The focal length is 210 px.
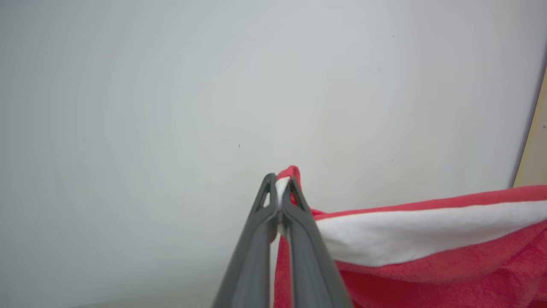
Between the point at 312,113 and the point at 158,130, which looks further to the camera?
the point at 312,113

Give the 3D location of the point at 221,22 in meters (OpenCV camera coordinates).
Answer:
(-0.125, -0.316, 0.513)

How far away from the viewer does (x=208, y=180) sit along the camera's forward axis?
571 millimetres

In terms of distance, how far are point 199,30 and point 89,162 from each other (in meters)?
0.405

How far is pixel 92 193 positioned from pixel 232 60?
1.541 ft

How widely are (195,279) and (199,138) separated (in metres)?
0.416

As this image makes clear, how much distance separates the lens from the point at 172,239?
22.52 inches

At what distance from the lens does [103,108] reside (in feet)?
1.546

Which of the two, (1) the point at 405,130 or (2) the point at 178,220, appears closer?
(2) the point at 178,220

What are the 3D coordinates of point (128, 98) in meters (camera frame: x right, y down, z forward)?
(-0.333, -0.122, 0.482)

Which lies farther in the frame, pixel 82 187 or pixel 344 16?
pixel 344 16

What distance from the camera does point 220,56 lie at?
526 mm

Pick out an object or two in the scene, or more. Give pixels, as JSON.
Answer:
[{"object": "garment", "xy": [427, 239]}]

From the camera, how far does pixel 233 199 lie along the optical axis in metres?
0.602

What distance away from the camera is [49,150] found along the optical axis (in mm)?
453

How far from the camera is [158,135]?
0.515 m

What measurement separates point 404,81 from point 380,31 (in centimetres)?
18.5

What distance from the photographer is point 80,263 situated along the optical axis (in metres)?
0.514
